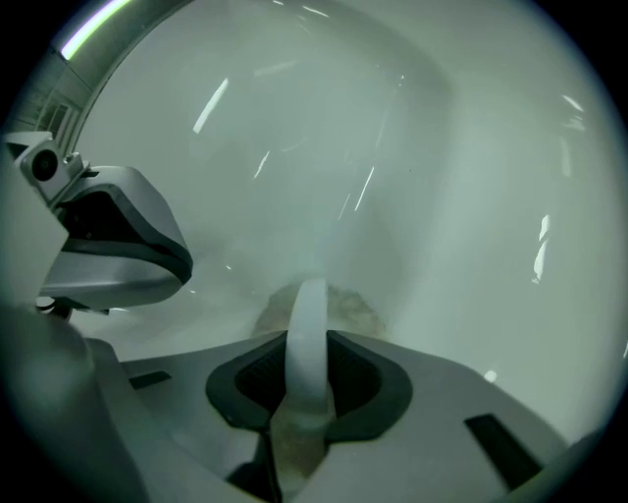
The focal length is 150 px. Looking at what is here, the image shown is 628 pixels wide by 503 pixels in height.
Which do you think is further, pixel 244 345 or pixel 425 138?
pixel 425 138

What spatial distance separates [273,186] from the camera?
0.476ft

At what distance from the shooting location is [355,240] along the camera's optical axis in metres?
0.155

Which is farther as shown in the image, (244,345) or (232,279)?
(232,279)

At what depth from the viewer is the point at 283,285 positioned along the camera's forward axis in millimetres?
154

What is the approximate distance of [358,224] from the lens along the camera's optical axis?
0.154m

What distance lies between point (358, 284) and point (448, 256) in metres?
0.097

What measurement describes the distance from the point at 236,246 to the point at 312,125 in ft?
0.521

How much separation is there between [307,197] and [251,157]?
0.075 m

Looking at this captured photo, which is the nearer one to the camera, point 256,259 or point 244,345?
point 244,345

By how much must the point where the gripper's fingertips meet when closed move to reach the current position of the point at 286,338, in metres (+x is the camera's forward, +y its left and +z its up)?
(-0.013, 0.013, -0.002)

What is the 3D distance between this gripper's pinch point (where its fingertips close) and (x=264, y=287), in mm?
71

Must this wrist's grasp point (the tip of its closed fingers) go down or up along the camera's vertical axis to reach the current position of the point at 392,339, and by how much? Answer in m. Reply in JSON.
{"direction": "down", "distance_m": 0.033}

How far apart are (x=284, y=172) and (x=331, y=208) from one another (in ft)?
0.210

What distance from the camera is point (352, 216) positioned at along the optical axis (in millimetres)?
154

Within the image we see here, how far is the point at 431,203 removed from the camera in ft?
0.429

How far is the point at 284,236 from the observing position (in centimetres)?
15.2

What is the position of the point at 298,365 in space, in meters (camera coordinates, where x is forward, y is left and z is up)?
(0.081, 0.010, -0.068)

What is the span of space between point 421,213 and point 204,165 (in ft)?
0.783

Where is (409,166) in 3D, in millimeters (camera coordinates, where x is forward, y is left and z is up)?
(140, -111, 107)

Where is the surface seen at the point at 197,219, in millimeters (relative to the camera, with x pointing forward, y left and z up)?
(137, 129, 42)

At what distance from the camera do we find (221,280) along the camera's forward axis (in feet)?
0.492

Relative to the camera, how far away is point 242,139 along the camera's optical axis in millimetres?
125

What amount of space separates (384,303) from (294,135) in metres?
0.205

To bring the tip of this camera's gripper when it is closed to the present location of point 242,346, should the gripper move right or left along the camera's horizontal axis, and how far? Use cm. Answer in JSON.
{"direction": "left", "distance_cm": 3.4}
